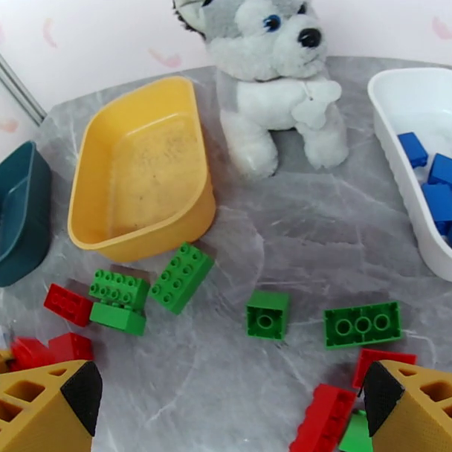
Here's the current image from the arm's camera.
Question: Left or right: which direction should I push the yellow container at [142, 196] to close its gap with the photo's centre line?
Answer: Right.

Question: With the gripper at the image centre, which of its sides is less likely to bump the yellow container at [142, 196], left or right?
Answer: Right.

